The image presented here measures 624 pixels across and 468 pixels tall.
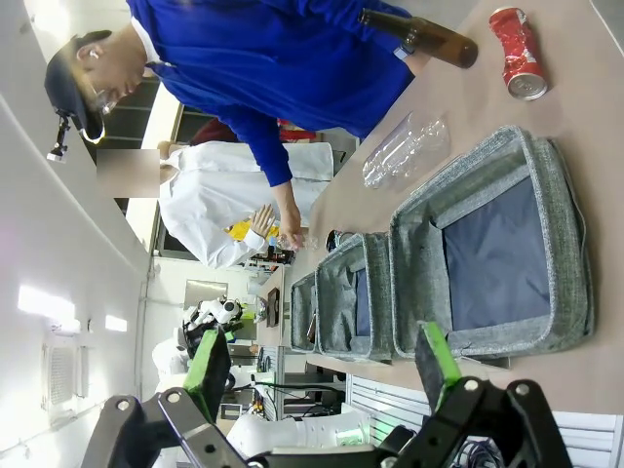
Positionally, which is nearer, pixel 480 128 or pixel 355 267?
pixel 480 128

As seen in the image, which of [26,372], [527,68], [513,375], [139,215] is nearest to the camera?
[527,68]

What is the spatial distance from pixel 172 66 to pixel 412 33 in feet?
1.68

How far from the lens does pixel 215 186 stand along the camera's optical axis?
1.29 m

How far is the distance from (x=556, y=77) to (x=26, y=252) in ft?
9.21

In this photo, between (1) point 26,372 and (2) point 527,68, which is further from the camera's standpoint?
(1) point 26,372

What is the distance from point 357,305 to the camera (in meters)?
0.81

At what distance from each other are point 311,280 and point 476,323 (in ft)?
2.08

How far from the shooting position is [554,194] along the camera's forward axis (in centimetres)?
26.9

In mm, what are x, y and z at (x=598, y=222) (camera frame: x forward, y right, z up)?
(267, 283, 18)

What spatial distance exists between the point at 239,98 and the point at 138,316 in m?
4.98

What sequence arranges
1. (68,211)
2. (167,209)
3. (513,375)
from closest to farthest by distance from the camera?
(513,375) < (167,209) < (68,211)

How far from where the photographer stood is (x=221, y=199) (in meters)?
1.31

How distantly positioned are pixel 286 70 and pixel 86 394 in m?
3.35

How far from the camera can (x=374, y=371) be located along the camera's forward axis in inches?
28.16

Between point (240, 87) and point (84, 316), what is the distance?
10.408 feet

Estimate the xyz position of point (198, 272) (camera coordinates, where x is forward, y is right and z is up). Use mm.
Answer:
(5388, -1812, -499)

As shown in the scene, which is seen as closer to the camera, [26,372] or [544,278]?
[544,278]

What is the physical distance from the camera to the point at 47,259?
86.23 inches

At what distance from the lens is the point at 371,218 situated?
32.10 inches

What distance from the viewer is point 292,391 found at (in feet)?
7.47

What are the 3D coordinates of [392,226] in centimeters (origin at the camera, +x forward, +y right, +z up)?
(53.5, 12.3, 2.2)

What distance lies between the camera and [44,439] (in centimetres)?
176.3
